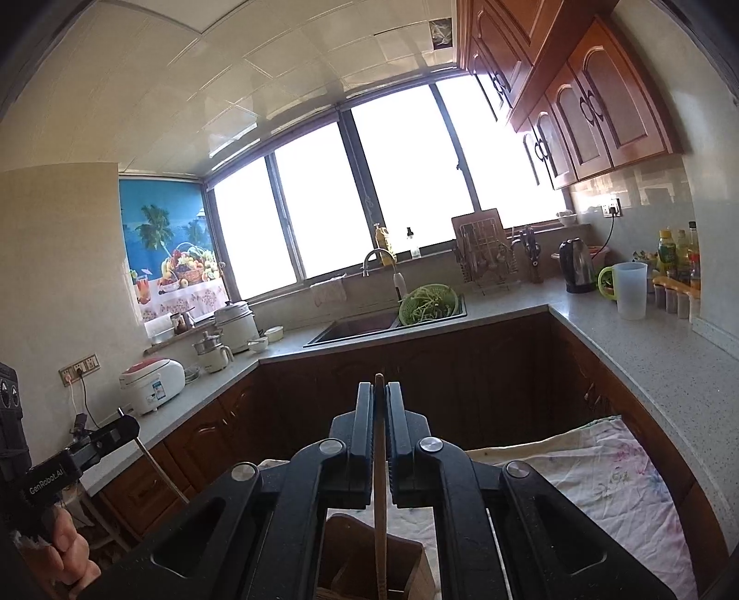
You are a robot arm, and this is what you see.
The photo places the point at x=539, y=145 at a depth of 106.9 cm.
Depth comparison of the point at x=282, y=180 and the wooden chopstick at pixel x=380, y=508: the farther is the point at x=282, y=180.
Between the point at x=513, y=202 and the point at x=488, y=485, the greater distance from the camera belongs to the point at x=513, y=202.
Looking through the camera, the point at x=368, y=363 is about 126.7 cm away.
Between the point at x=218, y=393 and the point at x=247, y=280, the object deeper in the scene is the point at x=247, y=280.
